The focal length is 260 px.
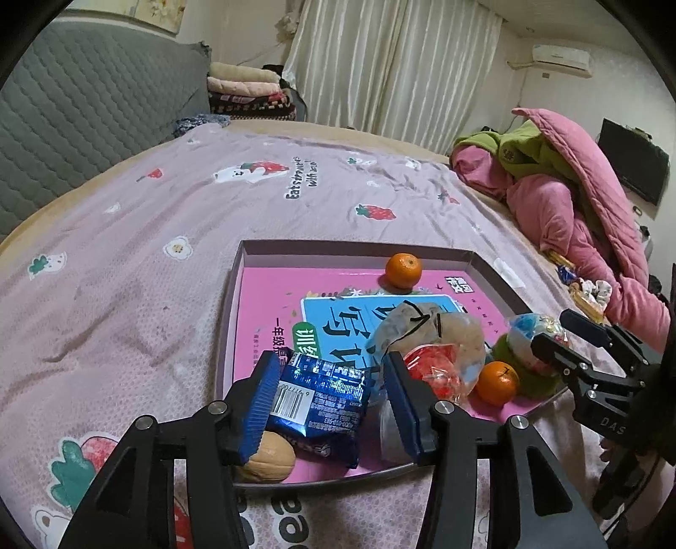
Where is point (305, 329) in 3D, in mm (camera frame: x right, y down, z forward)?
(-23, 33, 212)

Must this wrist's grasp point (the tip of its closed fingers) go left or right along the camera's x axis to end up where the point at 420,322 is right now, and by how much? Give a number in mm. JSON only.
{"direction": "right", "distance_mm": 60}

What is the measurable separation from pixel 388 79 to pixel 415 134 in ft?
2.27

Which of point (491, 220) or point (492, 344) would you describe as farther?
point (491, 220)

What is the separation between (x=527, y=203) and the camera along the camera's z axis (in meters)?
0.56

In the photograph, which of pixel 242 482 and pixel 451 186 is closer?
pixel 242 482

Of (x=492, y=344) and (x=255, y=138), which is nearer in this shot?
(x=492, y=344)

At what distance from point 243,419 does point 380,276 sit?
0.24 m

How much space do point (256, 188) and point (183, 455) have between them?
43.2 cm

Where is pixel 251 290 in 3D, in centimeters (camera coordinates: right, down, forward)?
(-7.8, 0.1, 23.7)

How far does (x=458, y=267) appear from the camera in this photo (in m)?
0.32

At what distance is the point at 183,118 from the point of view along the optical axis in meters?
0.93

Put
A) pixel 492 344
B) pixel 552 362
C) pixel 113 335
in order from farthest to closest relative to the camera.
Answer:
pixel 492 344 > pixel 113 335 > pixel 552 362

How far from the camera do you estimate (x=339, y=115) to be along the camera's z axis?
87.76 inches

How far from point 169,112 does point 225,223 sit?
102.0cm

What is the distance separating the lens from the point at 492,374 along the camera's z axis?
16.2 centimetres

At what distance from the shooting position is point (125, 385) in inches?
5.43

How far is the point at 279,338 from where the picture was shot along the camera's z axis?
0.20 meters

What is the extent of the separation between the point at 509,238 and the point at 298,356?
524 mm

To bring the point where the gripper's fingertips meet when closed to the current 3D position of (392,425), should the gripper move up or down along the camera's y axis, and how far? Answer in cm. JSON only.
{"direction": "down", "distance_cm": 3.5}

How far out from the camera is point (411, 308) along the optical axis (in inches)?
7.64

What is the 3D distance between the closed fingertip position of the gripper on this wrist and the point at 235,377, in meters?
0.08

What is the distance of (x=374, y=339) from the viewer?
204mm

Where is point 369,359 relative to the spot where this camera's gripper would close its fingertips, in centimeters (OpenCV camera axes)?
(2.8, 1.9, 6.5)

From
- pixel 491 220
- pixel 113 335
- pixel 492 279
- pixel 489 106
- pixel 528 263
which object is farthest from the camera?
pixel 489 106

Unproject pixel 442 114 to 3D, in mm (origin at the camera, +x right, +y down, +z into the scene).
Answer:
(1193, -1914, 2201)

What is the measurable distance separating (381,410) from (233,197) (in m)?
0.37
